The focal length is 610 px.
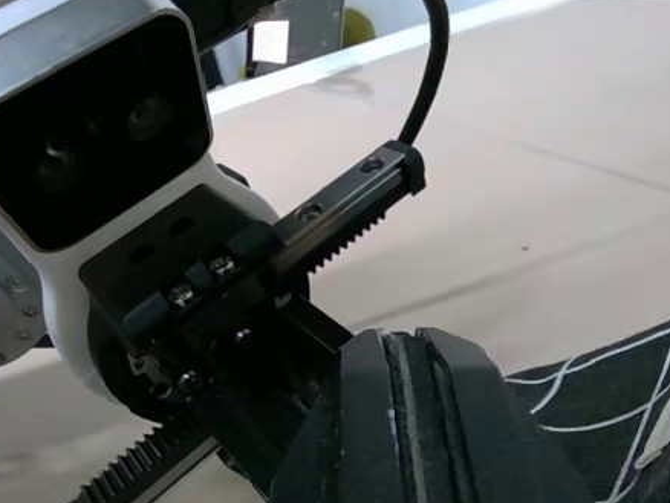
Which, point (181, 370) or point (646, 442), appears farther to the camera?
point (181, 370)

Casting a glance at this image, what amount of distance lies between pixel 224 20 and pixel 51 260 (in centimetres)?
5.7

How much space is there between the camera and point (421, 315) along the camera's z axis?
26.2cm

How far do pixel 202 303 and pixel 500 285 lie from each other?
0.18 m

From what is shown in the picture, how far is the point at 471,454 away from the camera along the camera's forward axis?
0.06m

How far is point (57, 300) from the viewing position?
128mm

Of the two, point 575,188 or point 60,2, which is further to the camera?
point 575,188

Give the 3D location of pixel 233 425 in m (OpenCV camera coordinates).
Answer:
(-0.021, 0.036, 0.123)

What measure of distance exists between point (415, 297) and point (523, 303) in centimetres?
4.8

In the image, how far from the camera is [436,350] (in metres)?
0.08

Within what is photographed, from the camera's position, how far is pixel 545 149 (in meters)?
0.39

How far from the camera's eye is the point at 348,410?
0.224ft

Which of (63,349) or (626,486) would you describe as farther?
(63,349)

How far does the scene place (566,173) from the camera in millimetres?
352

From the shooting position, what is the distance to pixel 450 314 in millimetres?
259

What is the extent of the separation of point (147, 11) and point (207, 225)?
4.6 centimetres

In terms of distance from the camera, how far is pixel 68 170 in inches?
4.22

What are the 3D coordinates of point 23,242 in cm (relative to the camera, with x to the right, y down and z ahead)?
(-5.8, -0.2, 11.3)

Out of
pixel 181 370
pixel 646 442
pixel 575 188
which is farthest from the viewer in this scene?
pixel 575 188

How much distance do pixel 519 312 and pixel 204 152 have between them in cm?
16.8

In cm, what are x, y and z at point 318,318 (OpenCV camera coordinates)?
(-0.3, 1.5, 13.8)

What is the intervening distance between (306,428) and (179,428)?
74mm

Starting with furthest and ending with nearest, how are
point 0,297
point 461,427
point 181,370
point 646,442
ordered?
point 0,297
point 181,370
point 646,442
point 461,427
